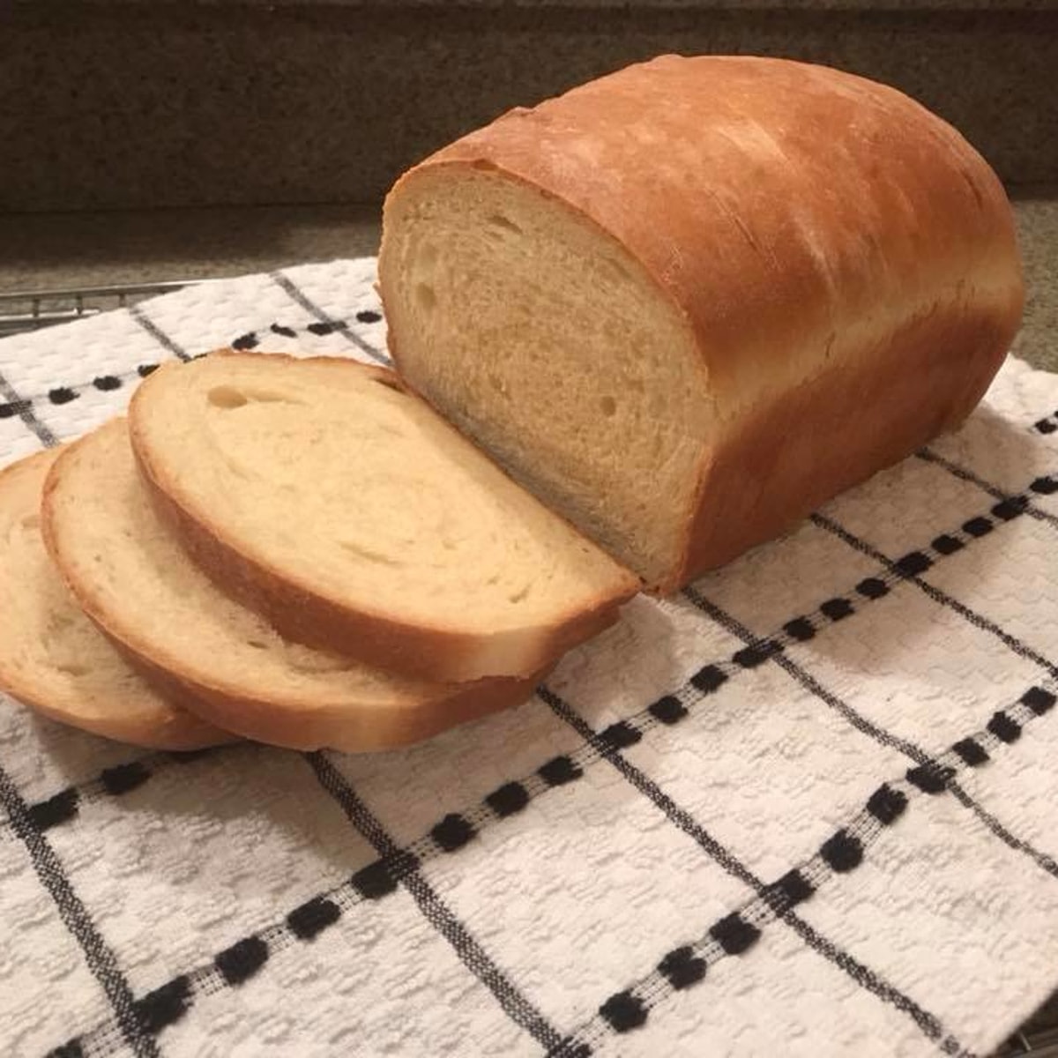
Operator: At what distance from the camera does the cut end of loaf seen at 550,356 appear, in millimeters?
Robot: 525 millimeters
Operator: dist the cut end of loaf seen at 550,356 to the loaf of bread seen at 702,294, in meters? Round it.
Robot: 0.06 meters
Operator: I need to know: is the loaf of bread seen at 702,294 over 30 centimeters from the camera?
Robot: yes
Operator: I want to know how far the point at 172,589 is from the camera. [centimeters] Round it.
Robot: 48 centimeters
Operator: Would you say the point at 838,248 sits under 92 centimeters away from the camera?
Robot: yes
